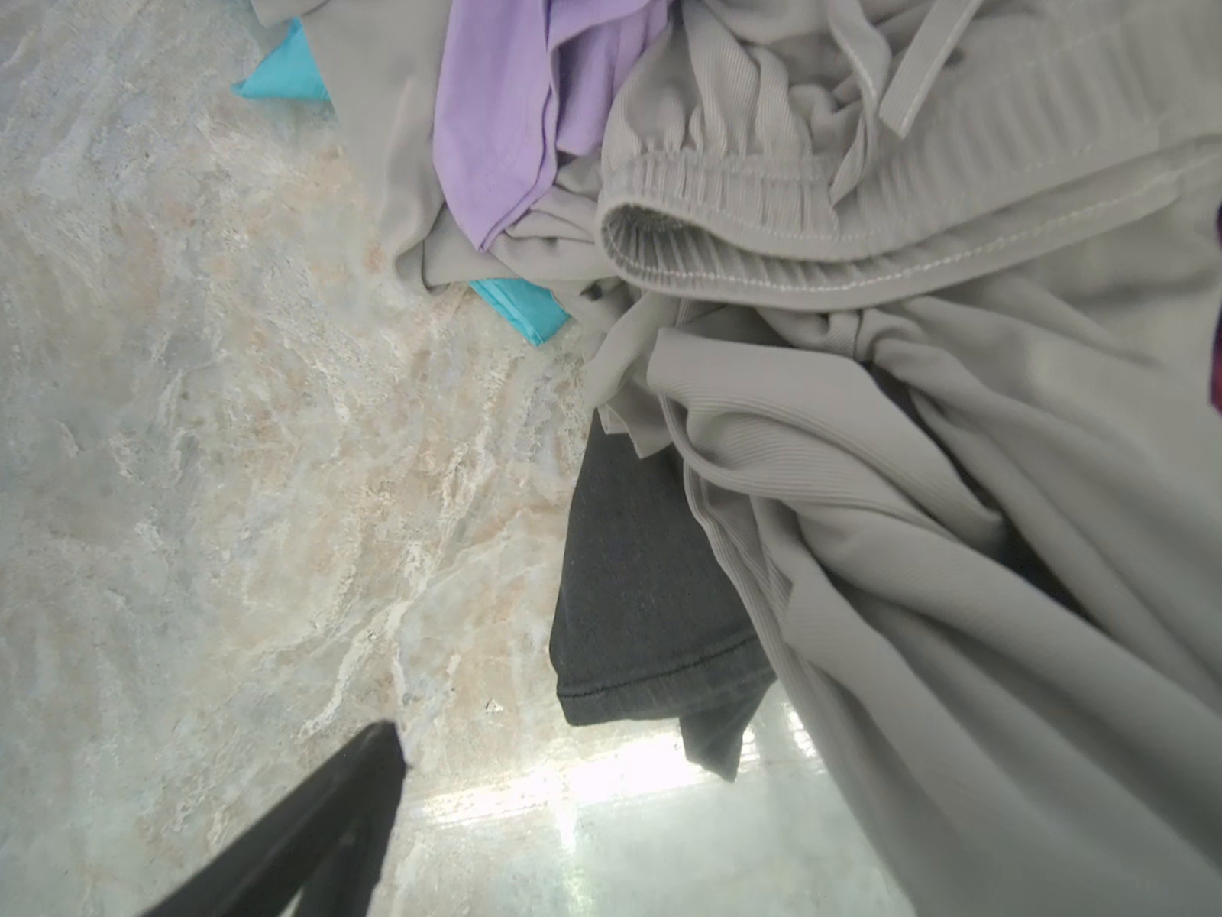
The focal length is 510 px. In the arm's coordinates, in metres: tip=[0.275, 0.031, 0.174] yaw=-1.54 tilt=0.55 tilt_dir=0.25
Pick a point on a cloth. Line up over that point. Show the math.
Cloth: pixel (520, 46)
Where the gripper would land: (674, 611)
Offset right in the picture ~ -0.059 m
Offset up in the picture ~ 0.216 m
Picture right, in the arm's axes = (cos(yaw), sin(yaw)) = (cos(-1.54), sin(-1.54)) = (0.031, -1.000)
Picture up, in the arm's axes = (-sin(yaw), cos(yaw)) = (1.000, 0.031)
Move = offset right * picture right + offset up * picture up = -0.059 * (0.031, -1.000) + 0.216 * (1.000, 0.031) = (0.214, 0.066) m
New position = tip + move = (0.275, 0.031) + (0.214, 0.066) = (0.489, 0.097) m
Distance to move = sqrt(0.214**2 + 0.066**2) = 0.224 m
Lined up already (within 0.02 m)? 0.224 >= 0.02, so no
